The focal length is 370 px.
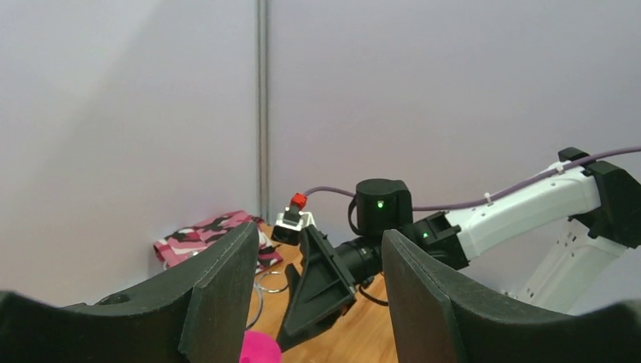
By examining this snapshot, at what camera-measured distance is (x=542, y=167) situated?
775 mm

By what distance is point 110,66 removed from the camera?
701 mm

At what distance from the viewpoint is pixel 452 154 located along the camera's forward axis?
861mm

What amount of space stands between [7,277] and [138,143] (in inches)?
13.11

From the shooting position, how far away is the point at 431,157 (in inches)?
35.05

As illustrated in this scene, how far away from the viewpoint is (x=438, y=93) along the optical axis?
0.837m

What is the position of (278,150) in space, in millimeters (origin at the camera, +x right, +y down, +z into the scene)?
(-126, -93, 1119)

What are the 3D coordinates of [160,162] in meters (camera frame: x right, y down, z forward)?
(-0.369, -0.043, 0.846)

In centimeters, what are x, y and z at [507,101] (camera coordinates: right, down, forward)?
(39.2, -16.8, 77.1)

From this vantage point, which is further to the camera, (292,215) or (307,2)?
(307,2)

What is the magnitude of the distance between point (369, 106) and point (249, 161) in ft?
1.335

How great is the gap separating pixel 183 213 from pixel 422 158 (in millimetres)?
616

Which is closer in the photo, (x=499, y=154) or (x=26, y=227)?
(x=26, y=227)

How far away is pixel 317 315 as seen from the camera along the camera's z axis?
38.8 centimetres

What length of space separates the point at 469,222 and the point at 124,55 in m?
0.694

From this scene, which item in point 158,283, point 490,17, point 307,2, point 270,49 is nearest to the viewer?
point 158,283

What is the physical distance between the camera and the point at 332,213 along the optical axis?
3.579 ft

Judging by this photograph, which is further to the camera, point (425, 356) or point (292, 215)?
point (292, 215)

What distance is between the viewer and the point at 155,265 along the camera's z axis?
2.946ft

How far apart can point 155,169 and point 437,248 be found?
654 mm

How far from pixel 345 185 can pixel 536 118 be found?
1.608ft

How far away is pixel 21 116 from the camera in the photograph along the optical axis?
595 millimetres

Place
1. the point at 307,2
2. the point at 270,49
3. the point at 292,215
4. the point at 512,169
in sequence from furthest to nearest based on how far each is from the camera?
the point at 270,49, the point at 307,2, the point at 512,169, the point at 292,215
